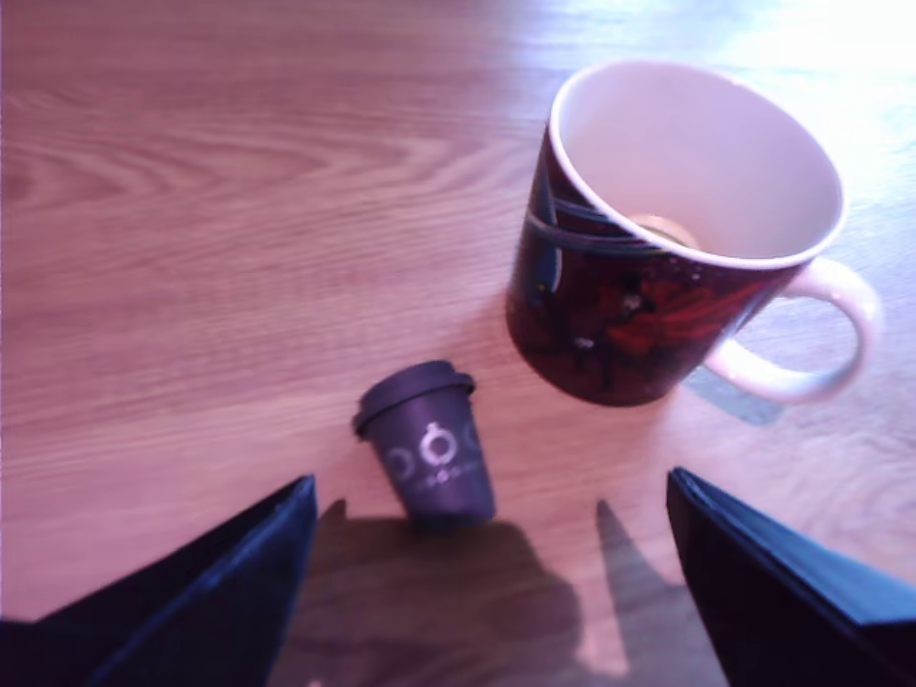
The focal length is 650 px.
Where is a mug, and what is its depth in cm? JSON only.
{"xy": [689, 206], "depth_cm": 22.5}
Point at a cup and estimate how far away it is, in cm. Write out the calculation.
Location: (415, 415)
Edges: (407, 367), (434, 526)
Apparent size = √((434 - 407)² + (526 - 367)²) = 161 px
Real size ≈ 4.1 cm
Depth = focal length × real size / apparent size = 650 × 4.1 / 161 = 16.6 cm
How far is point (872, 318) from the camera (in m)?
0.17
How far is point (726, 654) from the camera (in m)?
0.11
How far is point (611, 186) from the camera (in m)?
0.22
